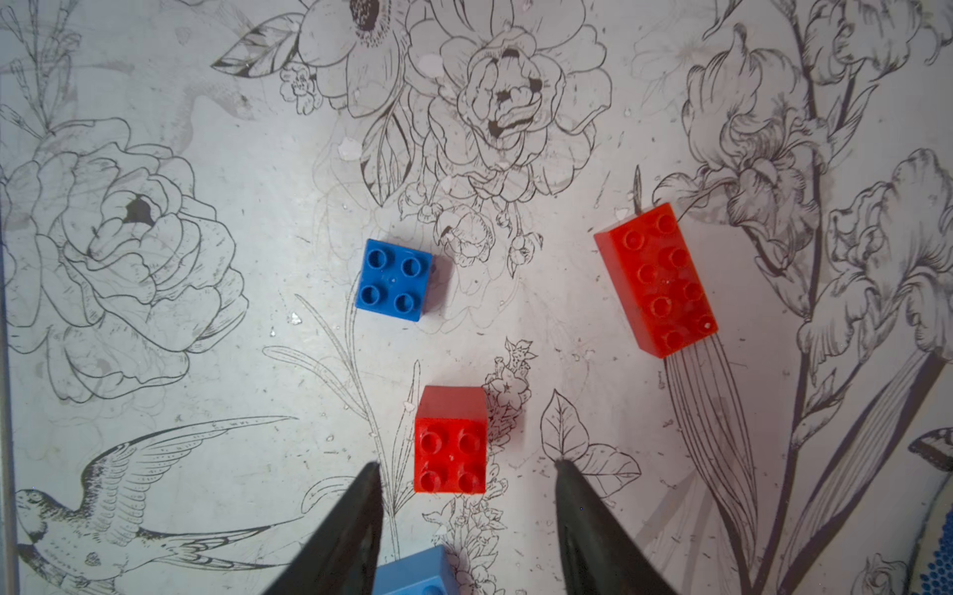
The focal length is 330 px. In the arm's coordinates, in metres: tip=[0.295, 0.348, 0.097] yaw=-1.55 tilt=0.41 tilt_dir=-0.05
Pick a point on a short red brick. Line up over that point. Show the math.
Short red brick: at (449, 443)
Going straight down, the gripper lands at: (467, 405)
Error right in the picture ≈ -0.007 m
Error up in the picture ≈ -0.013 m
Picture right, in the arm's axes = (cos(yaw), sin(yaw)) = (cos(-1.55), sin(-1.55)) = (0.021, -1.000)
Picture up, in the arm's axes = (-sin(yaw), cos(yaw)) = (1.000, 0.021)
Move = error right × picture right + error up × picture up = -0.007 × (0.021, -1.000) + (-0.013) × (1.000, 0.021) = (-0.013, 0.007) m
New position = tip + move = (0.295, 0.348) + (-0.013, 0.007) = (0.282, 0.355) m
Length of the move = √((-0.013)² + 0.007²) = 0.015 m
Lined up before moving (within 0.02 m)? 0.015 < 0.02, so yes
